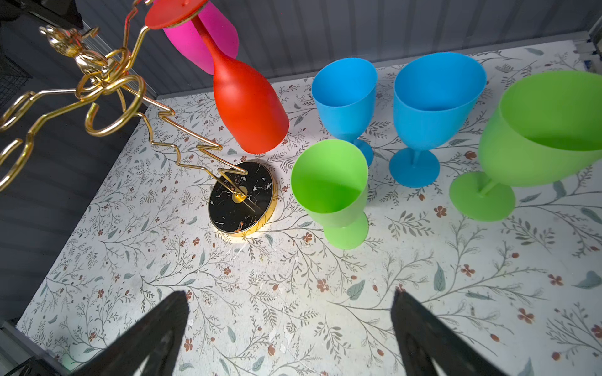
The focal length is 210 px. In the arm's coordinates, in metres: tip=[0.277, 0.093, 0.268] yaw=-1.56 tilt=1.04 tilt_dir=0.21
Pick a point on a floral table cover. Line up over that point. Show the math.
Floral table cover: at (289, 300)
Where the gripper would land: (344, 313)
Error right in the image ~ -0.084 m
Error up in the image ~ 0.018 m
Image right, in the arm's axes = (cos(yaw), sin(yaw)) = (cos(-1.56), sin(-1.56)) = (0.011, -1.000)
Image up, in the arm's axes = (-sin(yaw), cos(yaw)) = (1.000, 0.011)
Move = error right * image right + error up * image up = -0.084 * (0.011, -1.000) + 0.018 * (1.000, 0.011) = (0.017, 0.084) m
New position = tip + move = (0.277, 0.093) + (0.017, 0.084) = (0.294, 0.177) m
Distance to move = sqrt(0.017**2 + 0.084**2) = 0.086 m
Lined up to begin with (within 0.02 m)? 0.086 >= 0.02, so no
